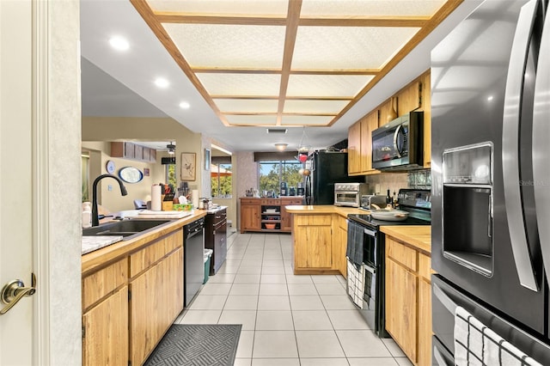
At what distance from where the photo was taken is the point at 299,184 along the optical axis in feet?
26.0

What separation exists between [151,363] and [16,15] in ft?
6.71

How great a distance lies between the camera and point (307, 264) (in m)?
3.61

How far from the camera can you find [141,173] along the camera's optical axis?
26.0ft

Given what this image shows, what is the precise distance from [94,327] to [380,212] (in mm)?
2430

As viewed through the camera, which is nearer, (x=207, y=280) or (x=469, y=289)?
(x=469, y=289)

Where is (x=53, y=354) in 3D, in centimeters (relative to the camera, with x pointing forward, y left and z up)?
(86, 72, -56)

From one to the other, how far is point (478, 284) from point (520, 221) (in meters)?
0.31

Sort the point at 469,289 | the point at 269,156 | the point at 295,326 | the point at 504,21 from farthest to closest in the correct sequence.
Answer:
the point at 269,156 → the point at 295,326 → the point at 469,289 → the point at 504,21

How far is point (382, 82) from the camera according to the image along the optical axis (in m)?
2.45

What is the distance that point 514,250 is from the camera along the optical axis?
27.3 inches

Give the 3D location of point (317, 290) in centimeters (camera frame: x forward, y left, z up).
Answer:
(311, -50, -127)

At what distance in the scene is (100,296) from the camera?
126cm

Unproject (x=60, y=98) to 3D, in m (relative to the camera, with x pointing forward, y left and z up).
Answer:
(0.90, 0.73, 0.29)

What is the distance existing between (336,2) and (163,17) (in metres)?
0.94

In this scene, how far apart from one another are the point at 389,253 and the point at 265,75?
1.77m

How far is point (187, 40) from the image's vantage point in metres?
1.74

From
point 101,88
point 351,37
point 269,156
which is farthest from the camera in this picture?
point 269,156

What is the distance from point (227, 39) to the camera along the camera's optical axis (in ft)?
5.65

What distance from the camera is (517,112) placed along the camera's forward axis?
0.67m

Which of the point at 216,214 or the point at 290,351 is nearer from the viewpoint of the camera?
the point at 290,351

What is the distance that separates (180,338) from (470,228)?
7.13 ft
